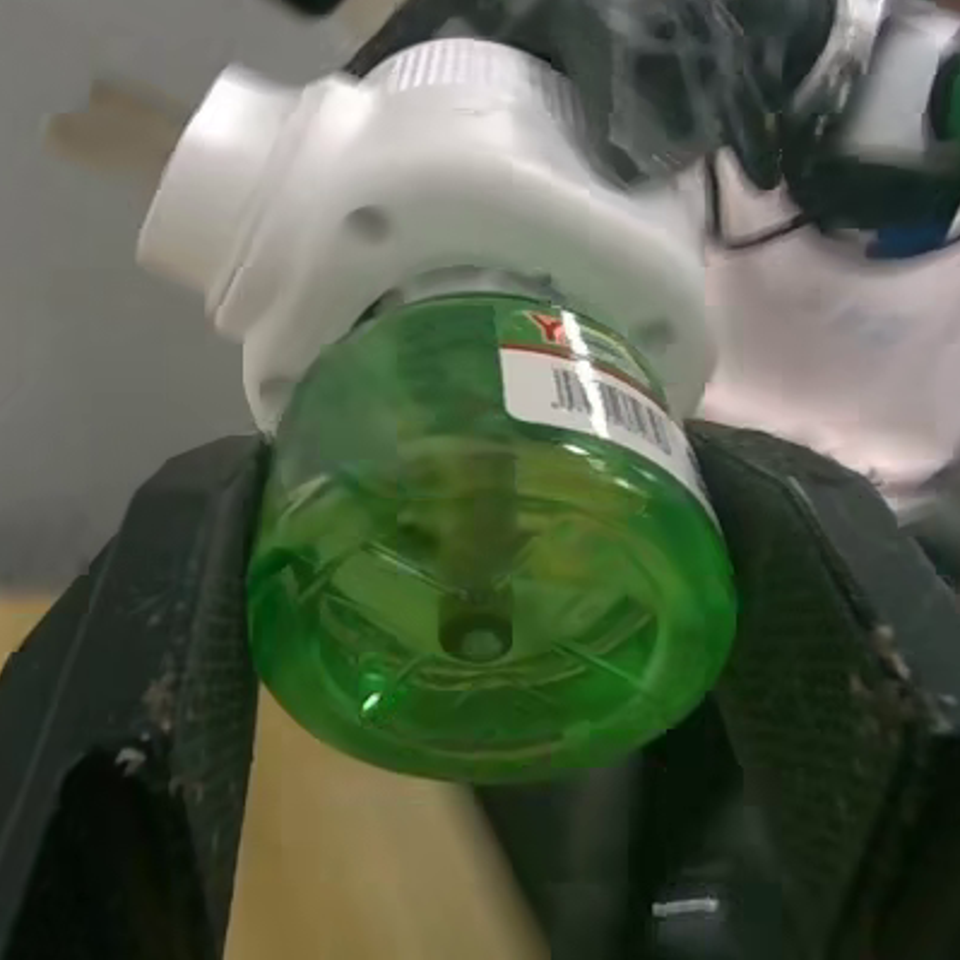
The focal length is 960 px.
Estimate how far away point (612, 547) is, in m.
0.077
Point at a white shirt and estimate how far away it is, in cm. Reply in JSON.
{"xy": [927, 338], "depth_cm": 93.5}
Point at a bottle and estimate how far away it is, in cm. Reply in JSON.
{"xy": [482, 554], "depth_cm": 7.8}
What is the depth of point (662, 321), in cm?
10.9
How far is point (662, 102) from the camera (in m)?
0.108
